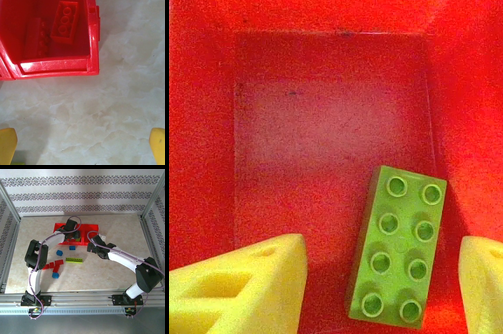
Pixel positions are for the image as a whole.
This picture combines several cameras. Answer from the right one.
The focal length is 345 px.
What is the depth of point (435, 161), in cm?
17.4
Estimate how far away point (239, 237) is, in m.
0.15
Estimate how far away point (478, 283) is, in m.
0.08
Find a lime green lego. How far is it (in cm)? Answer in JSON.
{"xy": [397, 245], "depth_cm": 14.5}
